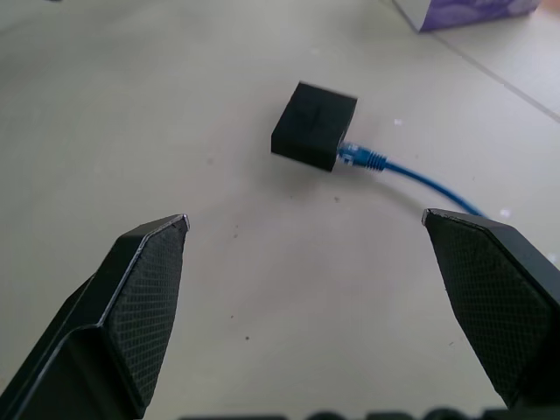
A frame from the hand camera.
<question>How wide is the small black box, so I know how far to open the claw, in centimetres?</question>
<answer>4.3</answer>
